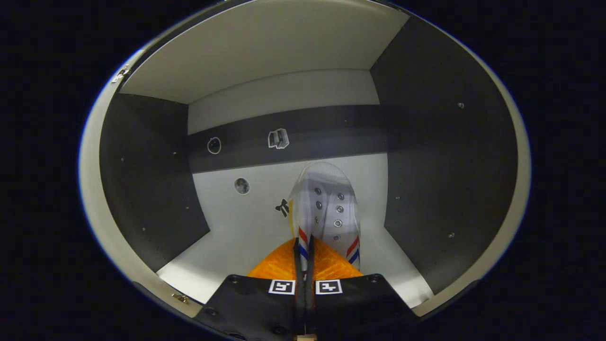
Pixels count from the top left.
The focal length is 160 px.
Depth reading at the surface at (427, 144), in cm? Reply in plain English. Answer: Along the camera's viewing axis, the surface at (427, 144) is 15.4 centimetres out.
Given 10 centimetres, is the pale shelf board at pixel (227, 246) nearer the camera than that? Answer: No
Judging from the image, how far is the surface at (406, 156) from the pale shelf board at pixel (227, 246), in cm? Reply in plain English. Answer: The pale shelf board at pixel (227, 246) lies at a distance from the surface at (406, 156) of about 43.1 centimetres.
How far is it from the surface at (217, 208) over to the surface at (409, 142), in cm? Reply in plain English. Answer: Straight-line distance, the surface at (217, 208) to the surface at (409, 142): 44.1 centimetres.
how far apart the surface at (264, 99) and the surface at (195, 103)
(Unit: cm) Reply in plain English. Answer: The vector from the surface at (264, 99) to the surface at (195, 103) has a length of 20.9 centimetres.
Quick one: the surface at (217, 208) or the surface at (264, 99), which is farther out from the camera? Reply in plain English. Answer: Of the surface at (264, 99) and the surface at (217, 208), the one with the larger depth is the surface at (217, 208).
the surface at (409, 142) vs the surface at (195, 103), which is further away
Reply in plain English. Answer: Of the pair the surface at (409, 142) and the surface at (195, 103), the one farther out is the surface at (195, 103).
